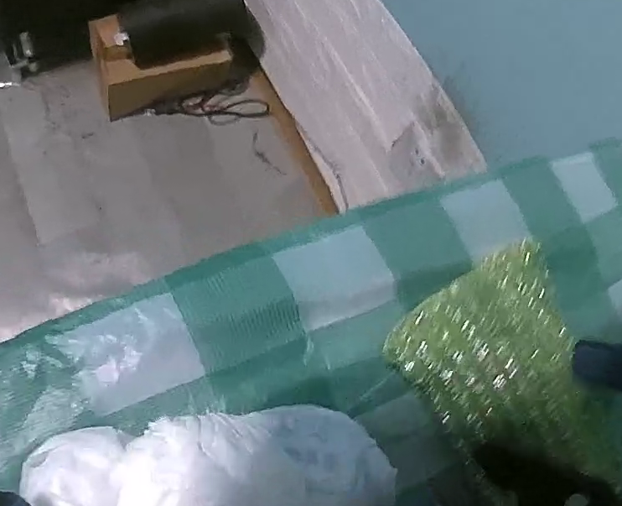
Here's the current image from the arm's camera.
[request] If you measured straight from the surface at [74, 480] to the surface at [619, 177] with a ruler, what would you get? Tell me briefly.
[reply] Best guess: 26.6 cm.
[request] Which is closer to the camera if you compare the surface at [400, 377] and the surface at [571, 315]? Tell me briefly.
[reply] The surface at [400, 377] sits closer.
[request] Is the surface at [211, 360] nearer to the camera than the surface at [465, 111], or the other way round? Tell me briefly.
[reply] That's the surface at [211, 360].
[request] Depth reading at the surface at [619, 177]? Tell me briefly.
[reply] Its depth is about 22.9 cm.
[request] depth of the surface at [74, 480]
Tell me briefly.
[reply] It's 10.2 cm away.
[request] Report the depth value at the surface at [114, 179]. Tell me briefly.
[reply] 88.6 cm.
